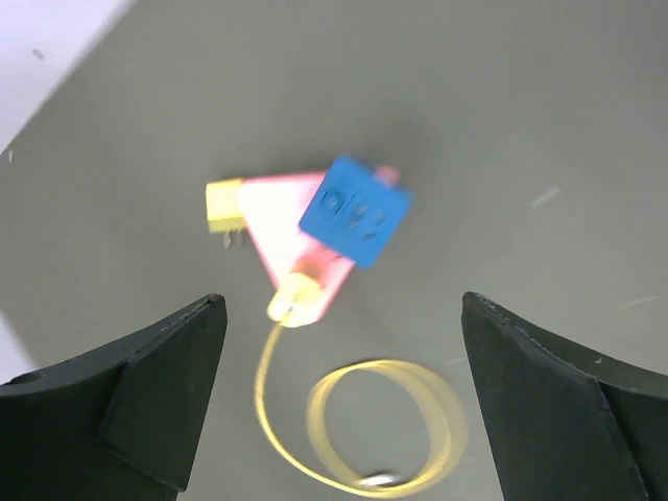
Does the blue plastic cube measure wider than 4 inches across? Yes or no?
=> no
Which is at a greater distance from the camera, the blue plastic cube or the pink triangular plastic socket block?
=> the pink triangular plastic socket block
What distance separates the small yellow plastic plug @ x=221, y=203 from the blue plastic cube @ x=355, y=212? Round it. Say it as you would aloud.
=> six inches
